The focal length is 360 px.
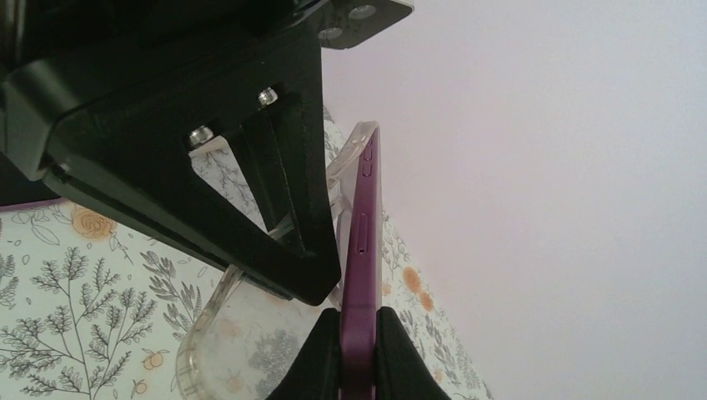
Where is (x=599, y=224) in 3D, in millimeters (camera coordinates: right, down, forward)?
(289, 25, 421)

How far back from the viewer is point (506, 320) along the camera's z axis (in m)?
0.514

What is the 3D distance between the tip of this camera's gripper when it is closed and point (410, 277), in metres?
0.467

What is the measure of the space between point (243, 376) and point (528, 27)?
0.474 m

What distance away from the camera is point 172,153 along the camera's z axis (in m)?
0.072

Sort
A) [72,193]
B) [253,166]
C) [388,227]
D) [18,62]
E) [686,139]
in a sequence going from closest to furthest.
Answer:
[18,62]
[72,193]
[253,166]
[686,139]
[388,227]

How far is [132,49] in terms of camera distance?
6.4 cm

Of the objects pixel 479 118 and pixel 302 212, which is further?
pixel 479 118

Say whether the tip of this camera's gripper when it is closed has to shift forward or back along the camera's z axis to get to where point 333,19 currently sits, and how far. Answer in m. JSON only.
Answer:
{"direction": "forward", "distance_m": 0.035}

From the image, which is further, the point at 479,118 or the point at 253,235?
the point at 479,118

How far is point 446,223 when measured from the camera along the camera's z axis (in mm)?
531

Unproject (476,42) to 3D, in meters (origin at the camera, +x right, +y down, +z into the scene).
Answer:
(0.152, -0.202, 0.447)

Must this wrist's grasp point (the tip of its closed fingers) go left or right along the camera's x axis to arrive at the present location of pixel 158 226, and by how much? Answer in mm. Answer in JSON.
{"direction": "left", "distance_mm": 55}

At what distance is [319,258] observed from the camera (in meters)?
0.112

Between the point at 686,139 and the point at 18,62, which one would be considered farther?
the point at 686,139

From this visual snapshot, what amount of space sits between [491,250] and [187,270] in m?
0.388

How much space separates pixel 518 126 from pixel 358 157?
371 mm

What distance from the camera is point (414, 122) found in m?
0.520

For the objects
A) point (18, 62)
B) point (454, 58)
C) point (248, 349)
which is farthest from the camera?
point (454, 58)

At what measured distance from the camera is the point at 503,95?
1.457ft

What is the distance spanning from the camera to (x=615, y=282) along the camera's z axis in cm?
42.5

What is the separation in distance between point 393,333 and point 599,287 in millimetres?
471

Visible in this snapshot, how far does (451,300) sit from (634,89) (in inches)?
14.08

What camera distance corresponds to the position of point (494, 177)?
1.559 feet

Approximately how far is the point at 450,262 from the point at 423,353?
5.46 inches

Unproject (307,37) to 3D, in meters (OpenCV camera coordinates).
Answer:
(-0.013, -0.044, 0.095)

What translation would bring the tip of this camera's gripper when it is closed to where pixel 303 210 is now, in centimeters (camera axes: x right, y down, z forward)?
(-1.8, -3.2, 1.6)
